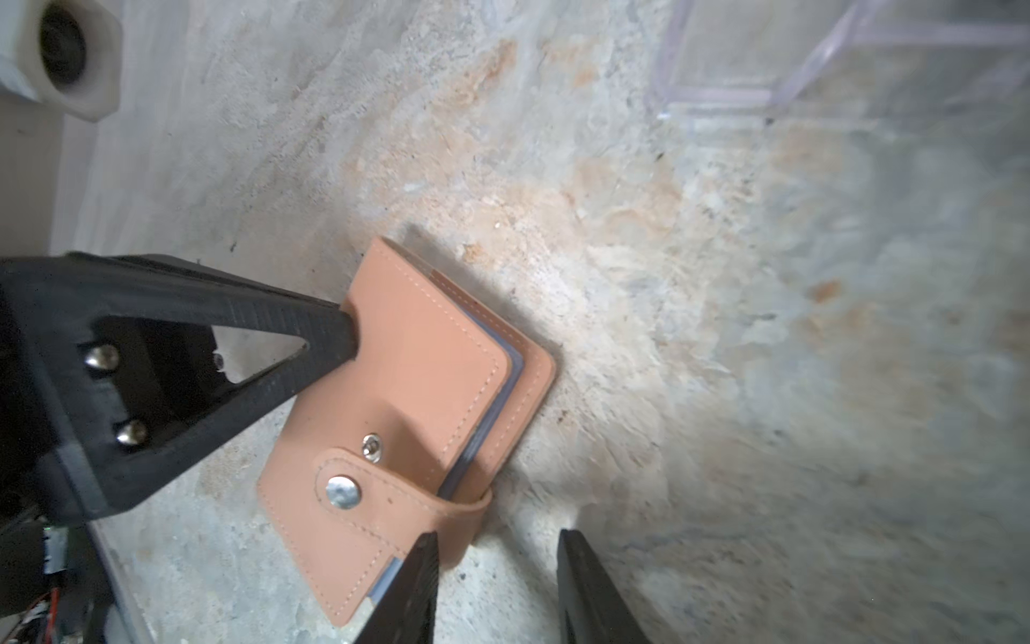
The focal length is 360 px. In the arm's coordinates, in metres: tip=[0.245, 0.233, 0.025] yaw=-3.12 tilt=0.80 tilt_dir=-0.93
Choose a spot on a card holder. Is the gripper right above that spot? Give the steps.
Card holder: pixel (425, 390)
Where the gripper would land: (516, 539)
Offset right in the image ≈ -0.020 m
Offset up in the image ≈ 0.039 m
Image right, in the arm's axes = (cos(yaw), sin(yaw)) = (cos(-3.12), sin(-3.12)) = (-1.000, -0.022)
Image up, in the arm's axes = (-sin(yaw), cos(yaw)) = (0.022, -1.000)
Move = offset right × image right + offset up × image up = -0.020 × (-1.000, -0.022) + 0.039 × (0.022, -1.000) = (0.021, -0.039) m
Target = tip + move = (0.245, 0.233) + (0.021, -0.039) = (0.266, 0.194) m
Distance to move = √(0.021² + (-0.039)²) = 0.044 m
Lined up (within 0.02 m)? 0.044 ≥ 0.02, so no
